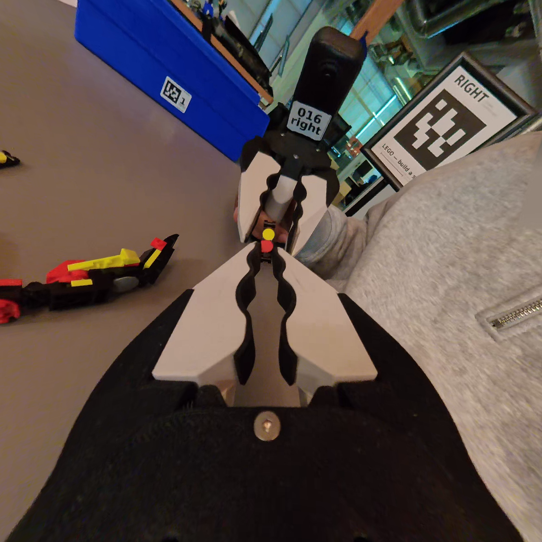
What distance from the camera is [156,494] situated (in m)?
0.04

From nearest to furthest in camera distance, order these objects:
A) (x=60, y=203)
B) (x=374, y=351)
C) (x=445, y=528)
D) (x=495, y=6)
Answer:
(x=445, y=528)
(x=374, y=351)
(x=60, y=203)
(x=495, y=6)

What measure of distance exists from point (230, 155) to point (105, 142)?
0.812 feet

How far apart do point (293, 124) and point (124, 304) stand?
226mm

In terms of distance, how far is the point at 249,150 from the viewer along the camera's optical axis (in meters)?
0.20

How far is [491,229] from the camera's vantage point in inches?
8.33

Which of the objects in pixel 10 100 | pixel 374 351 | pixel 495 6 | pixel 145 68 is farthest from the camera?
pixel 495 6

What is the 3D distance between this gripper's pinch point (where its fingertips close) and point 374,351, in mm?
96

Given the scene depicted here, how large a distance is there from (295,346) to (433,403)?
3.8 centimetres

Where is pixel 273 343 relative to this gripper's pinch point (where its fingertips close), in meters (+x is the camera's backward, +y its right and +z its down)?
(-0.058, 0.002, 0.082)

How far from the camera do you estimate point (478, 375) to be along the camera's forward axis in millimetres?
164

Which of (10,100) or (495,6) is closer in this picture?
(10,100)

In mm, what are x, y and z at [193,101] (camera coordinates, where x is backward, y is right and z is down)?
(-369, -126, -275)

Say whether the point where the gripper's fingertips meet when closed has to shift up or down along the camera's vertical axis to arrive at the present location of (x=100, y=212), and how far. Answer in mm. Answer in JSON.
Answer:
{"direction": "up", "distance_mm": 30}

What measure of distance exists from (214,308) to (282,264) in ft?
0.15

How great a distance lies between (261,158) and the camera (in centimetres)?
20.0

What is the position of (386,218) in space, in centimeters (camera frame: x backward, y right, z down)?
(-28.6, 14.5, -6.5)

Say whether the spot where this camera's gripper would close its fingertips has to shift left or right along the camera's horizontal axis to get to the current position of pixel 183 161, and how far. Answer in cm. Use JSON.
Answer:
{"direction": "left", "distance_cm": 11.9}

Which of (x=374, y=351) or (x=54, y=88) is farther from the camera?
(x=54, y=88)

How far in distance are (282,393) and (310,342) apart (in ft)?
0.43

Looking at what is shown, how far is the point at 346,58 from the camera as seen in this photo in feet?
0.57

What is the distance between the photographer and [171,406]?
57 millimetres

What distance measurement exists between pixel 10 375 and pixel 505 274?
318 mm

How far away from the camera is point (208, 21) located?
3.927ft

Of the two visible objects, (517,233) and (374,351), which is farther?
(517,233)

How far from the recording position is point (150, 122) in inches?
12.37

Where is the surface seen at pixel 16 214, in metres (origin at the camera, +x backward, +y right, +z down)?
(-0.132, -0.148, -0.033)
